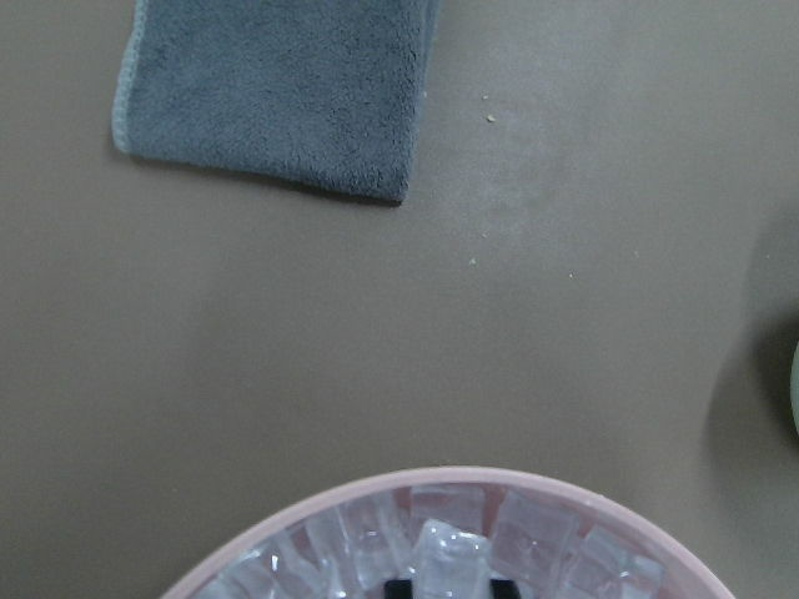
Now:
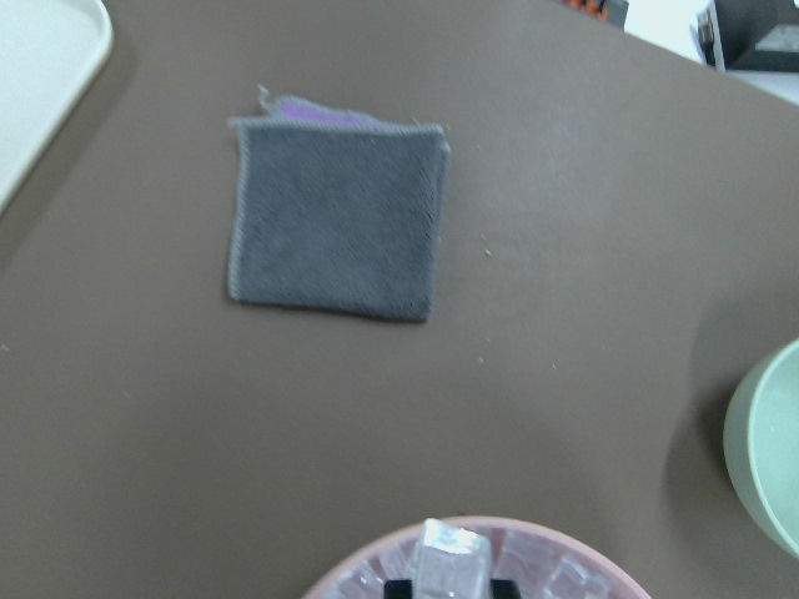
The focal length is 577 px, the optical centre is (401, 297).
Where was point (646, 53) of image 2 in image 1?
out of view
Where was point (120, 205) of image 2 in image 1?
out of view
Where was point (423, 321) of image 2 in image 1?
[397, 203]
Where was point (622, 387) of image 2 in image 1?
[658, 309]
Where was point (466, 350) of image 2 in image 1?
[453, 246]
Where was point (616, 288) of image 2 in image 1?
[656, 179]
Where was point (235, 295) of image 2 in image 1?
[122, 143]
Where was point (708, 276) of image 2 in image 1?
[774, 172]
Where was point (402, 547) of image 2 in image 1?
[344, 511]
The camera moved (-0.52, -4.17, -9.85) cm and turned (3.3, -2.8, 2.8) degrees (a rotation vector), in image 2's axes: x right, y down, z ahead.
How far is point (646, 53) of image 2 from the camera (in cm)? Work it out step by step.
In image 1: out of view, so can't triangulate
Depth ≈ 40.8 cm
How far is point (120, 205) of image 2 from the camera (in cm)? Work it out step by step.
In image 1: out of view, so can't triangulate
Depth ≈ 35.2 cm
